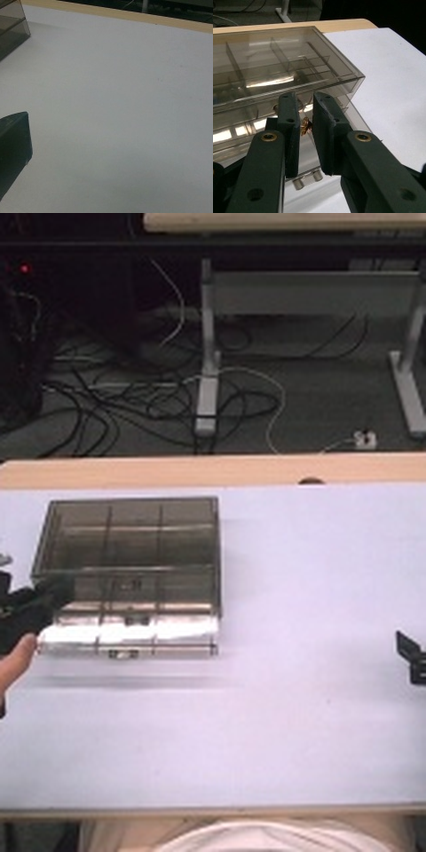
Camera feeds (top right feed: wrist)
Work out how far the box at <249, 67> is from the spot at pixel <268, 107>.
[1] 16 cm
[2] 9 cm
2
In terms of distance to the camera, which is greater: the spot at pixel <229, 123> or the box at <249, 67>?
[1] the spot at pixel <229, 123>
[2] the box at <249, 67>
2
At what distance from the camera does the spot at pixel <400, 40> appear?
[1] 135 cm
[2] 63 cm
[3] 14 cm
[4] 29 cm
2
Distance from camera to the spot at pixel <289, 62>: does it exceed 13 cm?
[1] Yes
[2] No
1
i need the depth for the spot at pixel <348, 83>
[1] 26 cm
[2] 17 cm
1
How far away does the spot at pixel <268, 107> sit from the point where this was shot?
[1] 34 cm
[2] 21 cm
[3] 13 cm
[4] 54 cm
2
